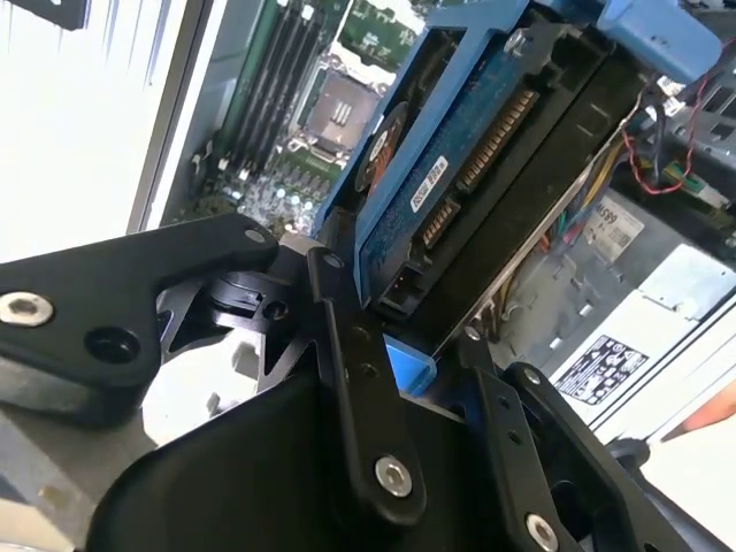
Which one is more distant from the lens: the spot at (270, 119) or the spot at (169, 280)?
The spot at (270, 119).
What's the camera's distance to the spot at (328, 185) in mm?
About 443 mm.
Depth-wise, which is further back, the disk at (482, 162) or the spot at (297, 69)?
The spot at (297, 69).
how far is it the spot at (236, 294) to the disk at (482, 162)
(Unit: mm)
About 62 mm.
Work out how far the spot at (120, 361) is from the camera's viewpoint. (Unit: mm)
About 67 mm.
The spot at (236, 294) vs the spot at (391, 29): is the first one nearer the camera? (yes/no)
Yes.
